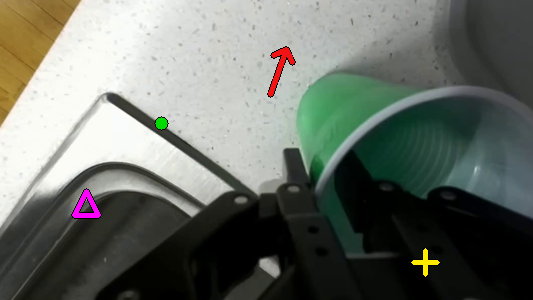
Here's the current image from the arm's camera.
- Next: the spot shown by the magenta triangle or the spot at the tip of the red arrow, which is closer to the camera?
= spot at the tip of the red arrow
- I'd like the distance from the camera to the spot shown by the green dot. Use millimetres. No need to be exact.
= 253
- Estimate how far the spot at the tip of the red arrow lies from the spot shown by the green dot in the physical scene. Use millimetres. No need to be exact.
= 99
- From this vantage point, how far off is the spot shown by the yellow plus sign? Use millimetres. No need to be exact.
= 87
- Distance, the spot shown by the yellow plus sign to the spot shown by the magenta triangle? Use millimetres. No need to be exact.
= 261
